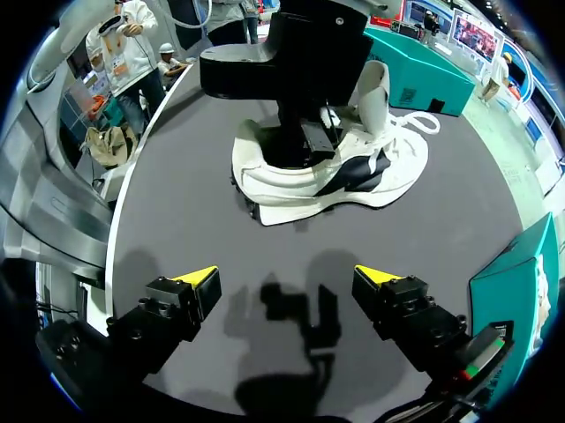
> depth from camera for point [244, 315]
approx. 192 millimetres
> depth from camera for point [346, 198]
approx. 230 millimetres
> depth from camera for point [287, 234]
approx. 236 millimetres
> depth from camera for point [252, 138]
approx. 188 millimetres
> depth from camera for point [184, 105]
approx. 418 millimetres
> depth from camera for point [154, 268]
approx. 222 millimetres
